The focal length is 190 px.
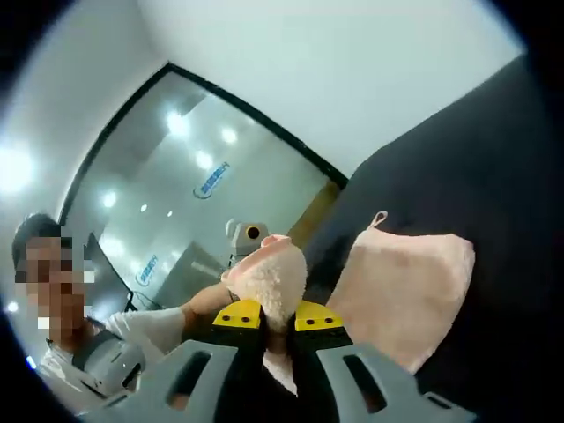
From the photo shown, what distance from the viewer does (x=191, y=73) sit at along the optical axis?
36.75 inches

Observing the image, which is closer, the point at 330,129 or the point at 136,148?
the point at 330,129

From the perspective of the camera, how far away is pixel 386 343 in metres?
0.124

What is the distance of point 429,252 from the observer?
0.500 ft

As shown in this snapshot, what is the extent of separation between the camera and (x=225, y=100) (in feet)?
3.164

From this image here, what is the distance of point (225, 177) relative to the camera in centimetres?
94.0

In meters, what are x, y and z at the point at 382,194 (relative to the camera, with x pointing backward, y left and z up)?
(-0.382, -0.232, 0.039)

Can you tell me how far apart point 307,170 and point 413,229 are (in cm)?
83.6

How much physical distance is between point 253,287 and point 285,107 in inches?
34.20

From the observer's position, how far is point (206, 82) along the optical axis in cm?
93.7

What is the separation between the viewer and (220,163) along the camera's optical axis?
942 mm

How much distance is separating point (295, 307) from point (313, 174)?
971 millimetres

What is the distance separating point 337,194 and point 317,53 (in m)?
0.759

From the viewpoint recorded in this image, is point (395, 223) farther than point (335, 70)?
No

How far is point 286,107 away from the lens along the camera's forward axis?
771 mm

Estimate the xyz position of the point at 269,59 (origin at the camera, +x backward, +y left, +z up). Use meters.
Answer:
(-0.546, 0.046, 0.592)
